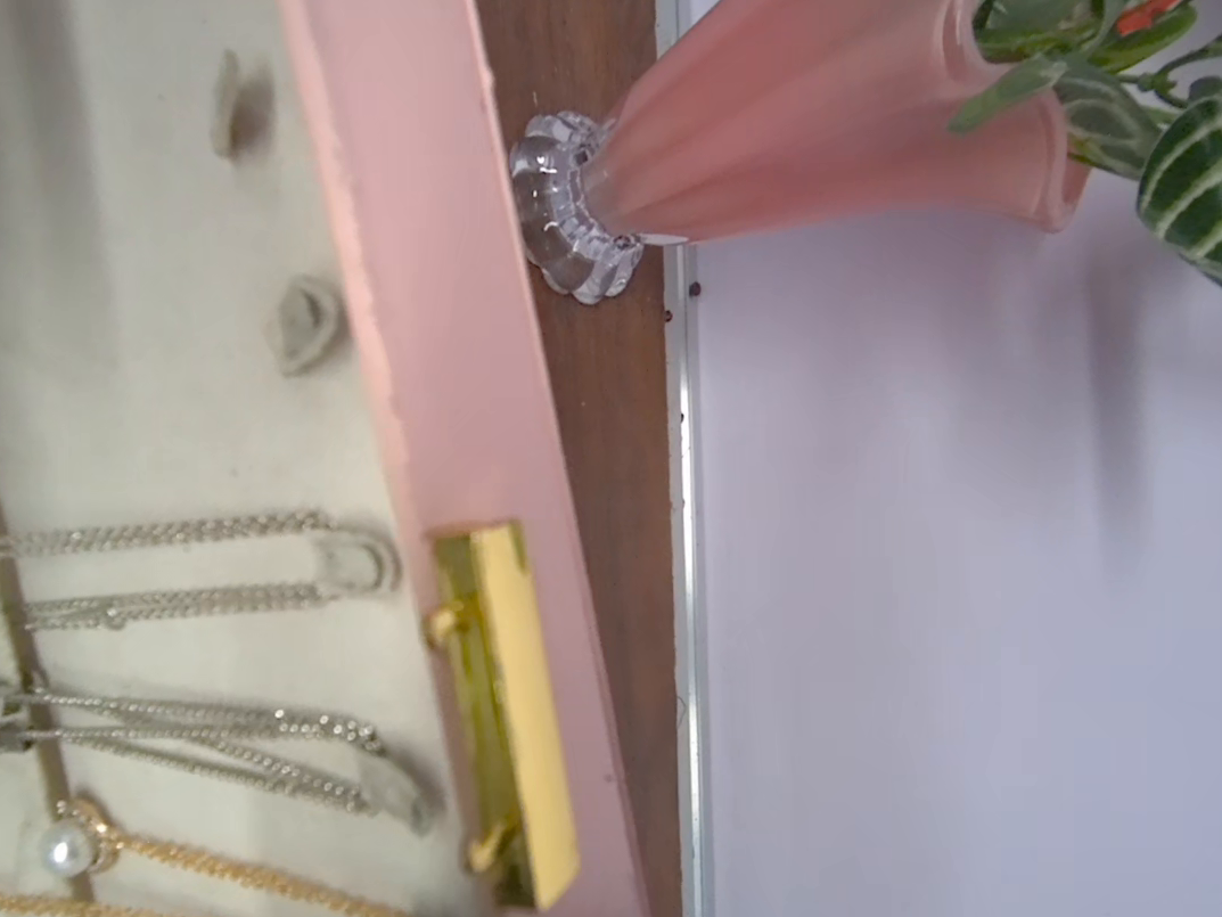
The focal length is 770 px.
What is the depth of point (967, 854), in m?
0.346
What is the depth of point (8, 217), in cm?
11.6
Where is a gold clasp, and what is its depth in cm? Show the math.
Pixel: (503, 713)
Opposite edges: (465, 529), (532, 908)
Apparent size = √((532 − 465)² + (908 − 529)²) = 385 px
Real size ≈ 3.5 cm
Distance = focal length × real size ÷ apparent size = 770 × 3.5 ÷ 385 = 7.0 cm
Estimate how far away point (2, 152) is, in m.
0.114
